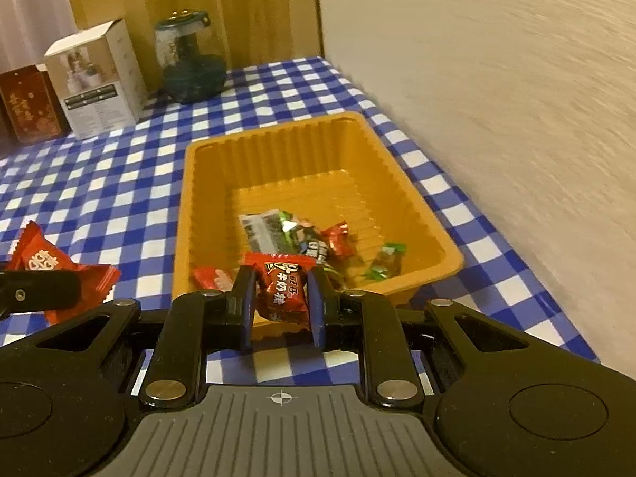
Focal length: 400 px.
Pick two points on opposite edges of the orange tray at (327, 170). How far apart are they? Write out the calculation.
True span ≈ 23.0 cm
Opposite edges: (181, 202), (430, 209)
Span in the image = √((430 - 181)² + (209 - 202)²) = 249 px
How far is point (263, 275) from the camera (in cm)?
13.9
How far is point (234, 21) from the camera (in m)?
0.77
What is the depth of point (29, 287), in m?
0.14
